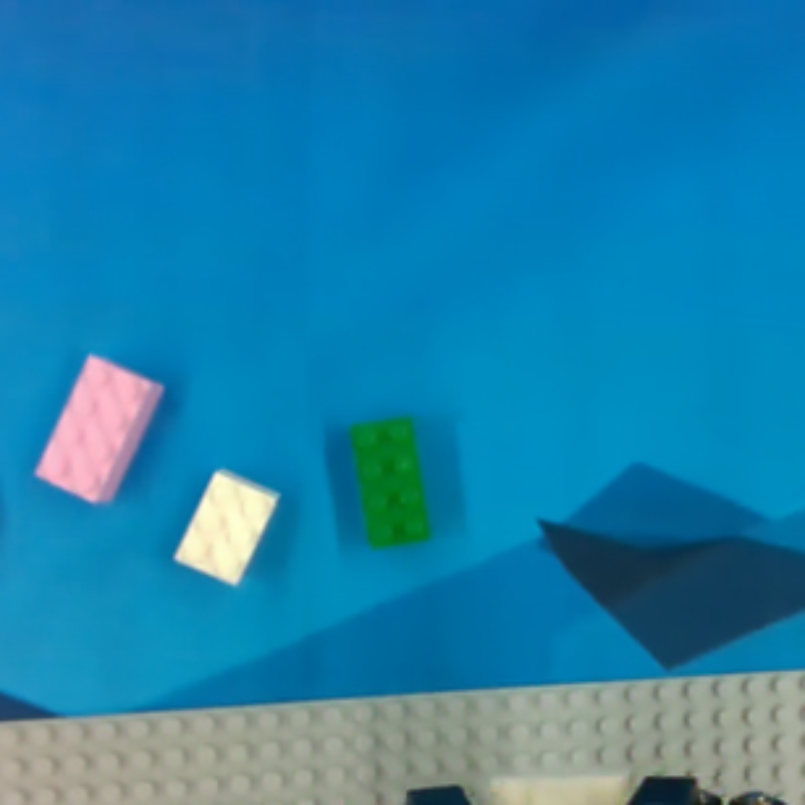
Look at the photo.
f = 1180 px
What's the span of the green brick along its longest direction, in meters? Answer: The length of the green brick is about 0.03 meters.
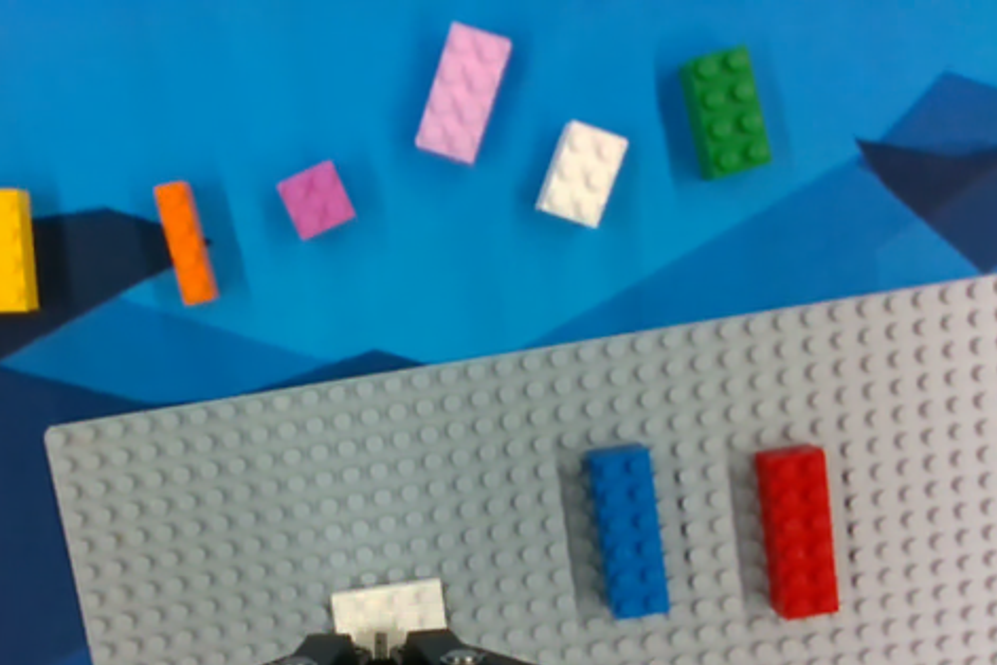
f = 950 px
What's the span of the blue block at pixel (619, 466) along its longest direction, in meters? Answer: The length of the blue block at pixel (619, 466) is about 0.05 meters.
